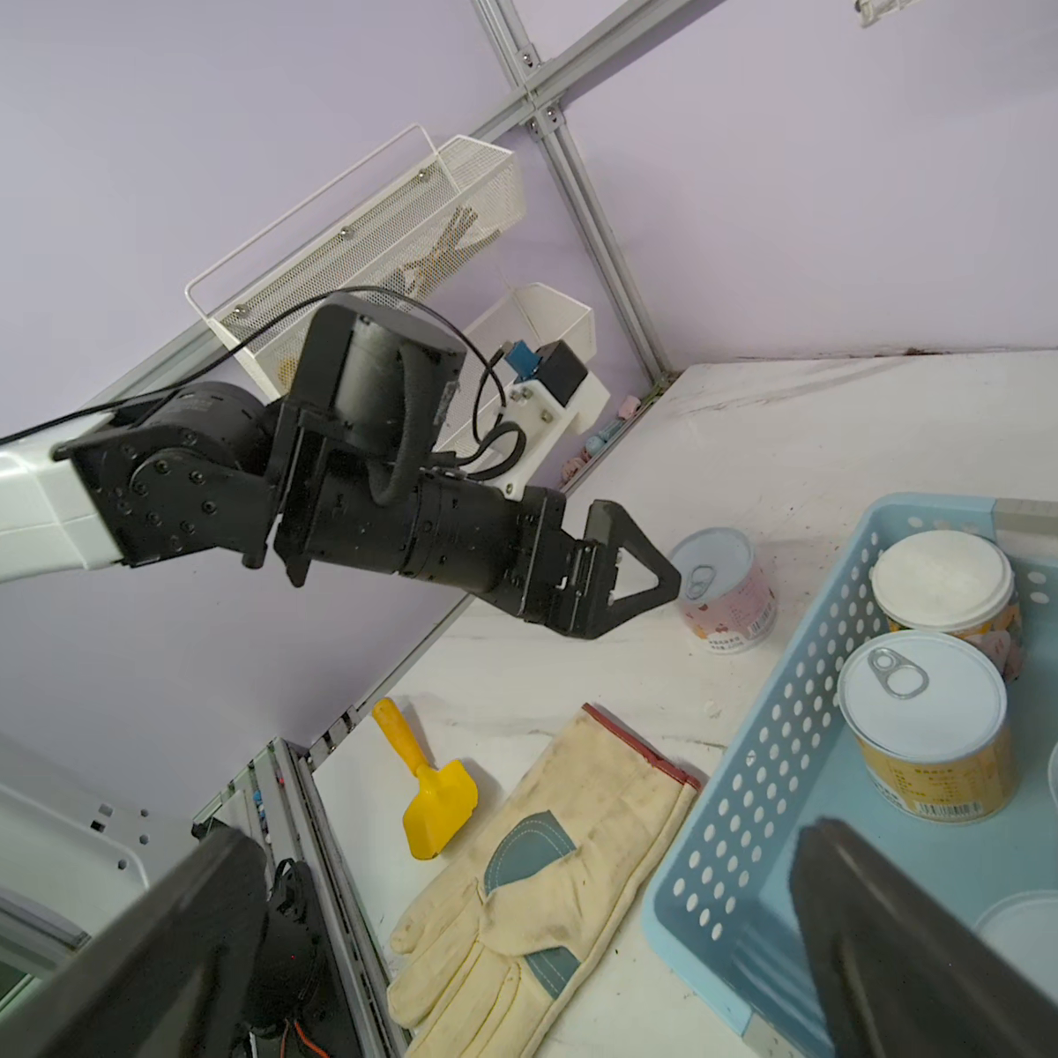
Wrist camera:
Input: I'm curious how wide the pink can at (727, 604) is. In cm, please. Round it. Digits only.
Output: 7
